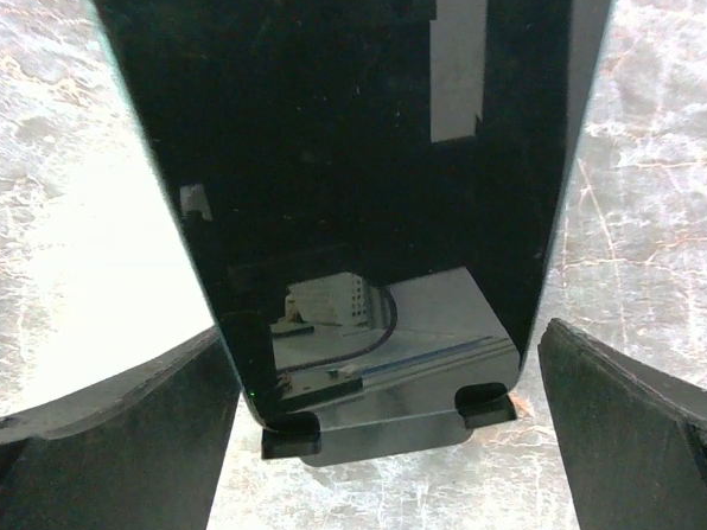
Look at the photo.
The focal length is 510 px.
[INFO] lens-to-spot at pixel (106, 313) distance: 20.7 centimeters
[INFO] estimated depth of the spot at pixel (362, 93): 7.3 centimeters
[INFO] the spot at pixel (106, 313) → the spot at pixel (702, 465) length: 20.1 centimeters
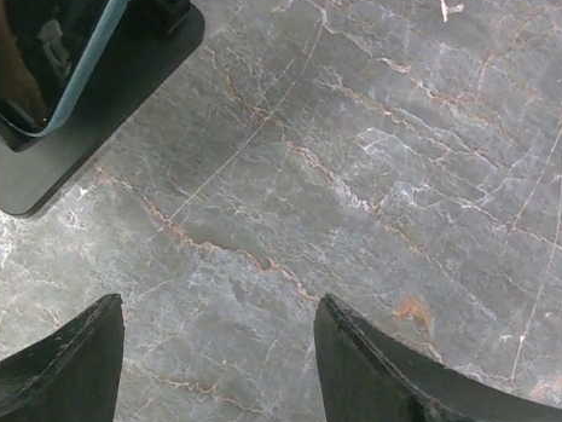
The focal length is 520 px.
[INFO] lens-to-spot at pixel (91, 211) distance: 20.8 centimeters
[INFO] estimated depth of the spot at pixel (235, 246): 22.1 centimeters
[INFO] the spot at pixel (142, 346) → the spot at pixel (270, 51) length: 13.8 centimeters
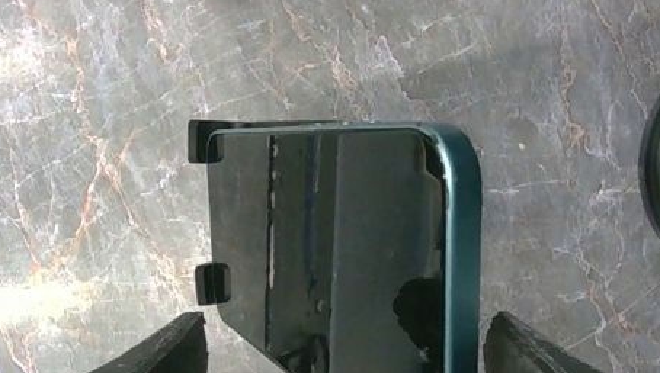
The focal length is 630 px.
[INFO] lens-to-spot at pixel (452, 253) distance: 10.9 centimeters
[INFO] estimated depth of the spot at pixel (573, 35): 26.1 centimeters
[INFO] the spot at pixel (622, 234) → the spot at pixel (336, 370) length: 16.8 centimeters
